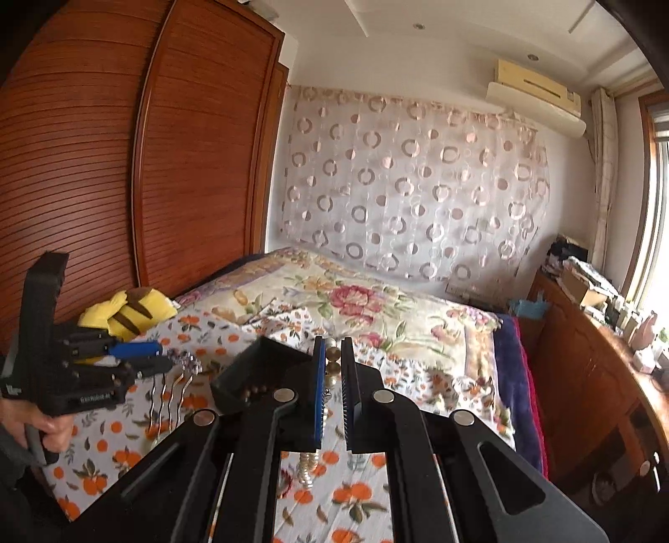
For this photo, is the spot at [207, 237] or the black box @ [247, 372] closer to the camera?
The black box @ [247, 372] is the nearer one.
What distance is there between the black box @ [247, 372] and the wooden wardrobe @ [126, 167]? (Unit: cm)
Estimated: 84.8 cm.
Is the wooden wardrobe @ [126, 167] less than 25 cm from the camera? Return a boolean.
False
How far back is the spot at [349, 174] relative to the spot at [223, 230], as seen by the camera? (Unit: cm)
My estimate is 79.9 cm.
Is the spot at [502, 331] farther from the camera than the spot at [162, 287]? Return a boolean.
True
